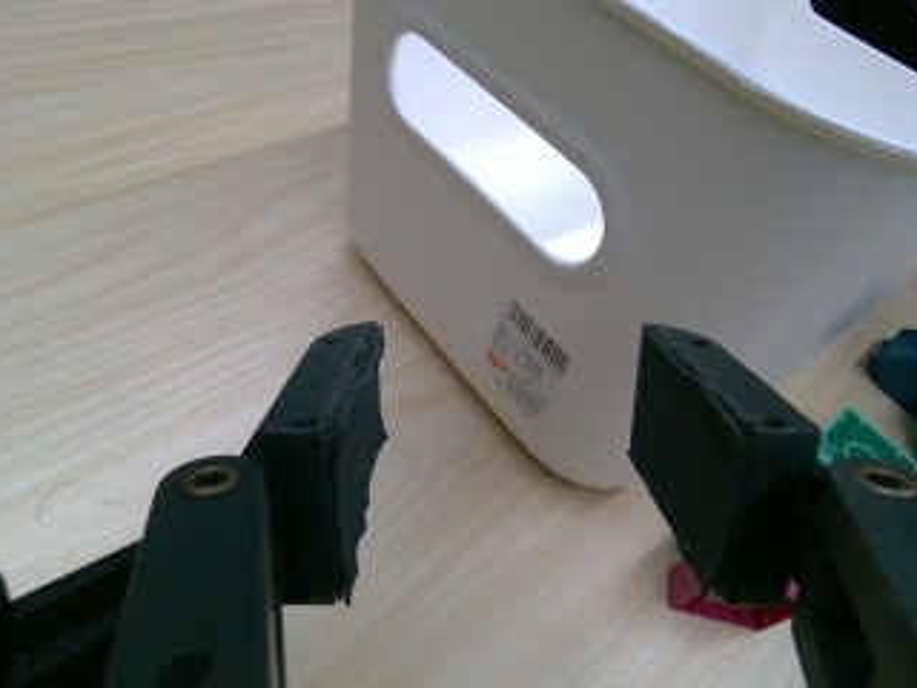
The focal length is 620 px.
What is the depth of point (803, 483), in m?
0.072
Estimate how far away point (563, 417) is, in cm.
18.4
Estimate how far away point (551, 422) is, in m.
0.189
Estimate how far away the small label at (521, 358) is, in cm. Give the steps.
Real size ≈ 2.5 cm
Edges: (496, 333), (555, 392)
Apparent size = √((555 - 496)² + (392 - 333)²) = 83 px
Depth = focal length · real size / apparent size = 620 · 2.5 / 83 = 18.7 cm
